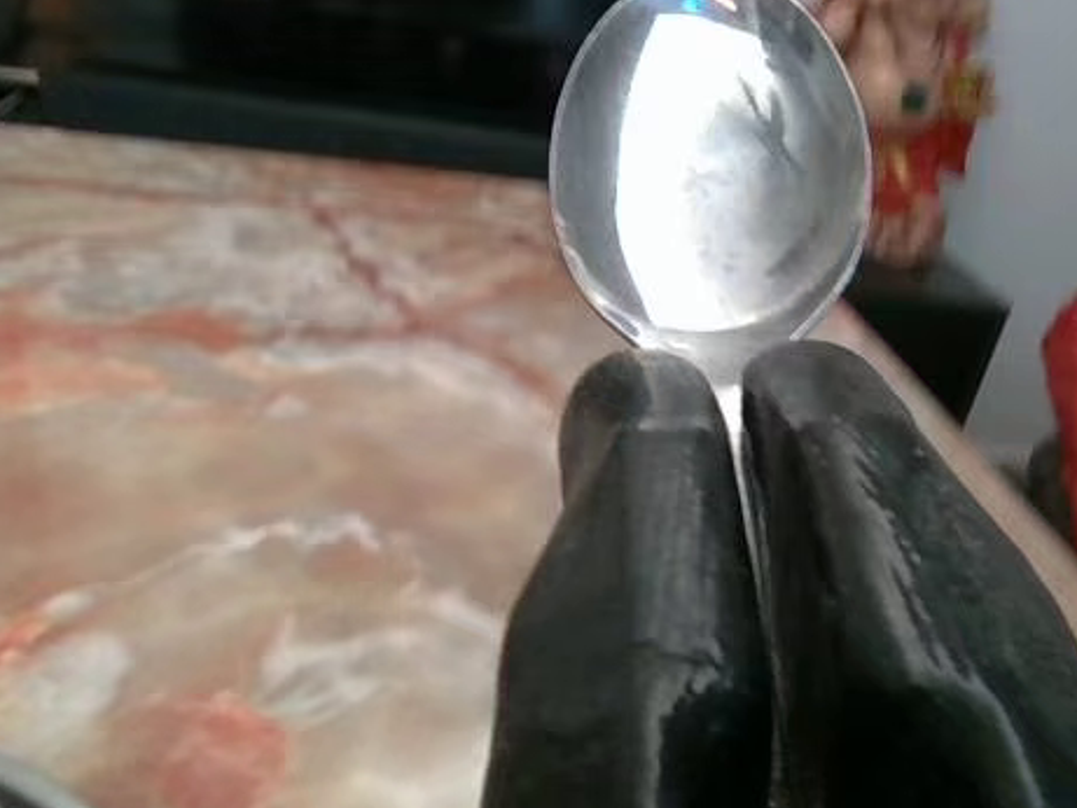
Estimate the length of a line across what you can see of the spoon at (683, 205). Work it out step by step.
Physical size ≈ 4.2 cm
Opposite edges: (551, 142), (844, 282)
Size in pixels = √((844 − 551)² + (282 − 142)²) = 325 px
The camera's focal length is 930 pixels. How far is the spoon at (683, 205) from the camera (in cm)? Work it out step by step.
Distance = focal length × physical size / size in pixels = 930 × 4.2 / 325 = 12.0 cm
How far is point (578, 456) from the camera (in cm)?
8.4
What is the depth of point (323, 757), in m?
0.27
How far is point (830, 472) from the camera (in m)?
0.07
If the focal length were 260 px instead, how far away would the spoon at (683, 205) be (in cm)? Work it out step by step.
Distance = focal length × physical size / size in pixels = 260 × 4.2 / 325 = 3.4 cm
